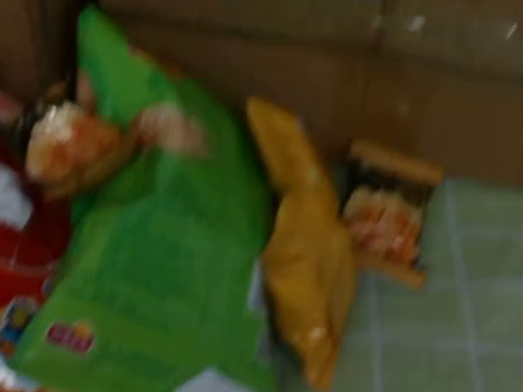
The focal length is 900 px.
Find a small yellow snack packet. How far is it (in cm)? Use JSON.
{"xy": [308, 265], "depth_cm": 41.3}
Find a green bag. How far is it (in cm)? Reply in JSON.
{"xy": [149, 322], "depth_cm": 35.8}
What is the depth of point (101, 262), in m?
0.356
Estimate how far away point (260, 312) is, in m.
0.405
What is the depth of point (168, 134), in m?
0.411
